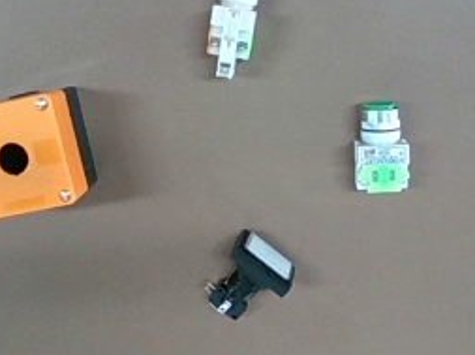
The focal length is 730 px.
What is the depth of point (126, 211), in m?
0.562
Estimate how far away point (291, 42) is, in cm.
53.8
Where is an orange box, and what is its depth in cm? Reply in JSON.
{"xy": [21, 145], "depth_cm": 49.2}
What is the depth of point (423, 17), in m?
0.533
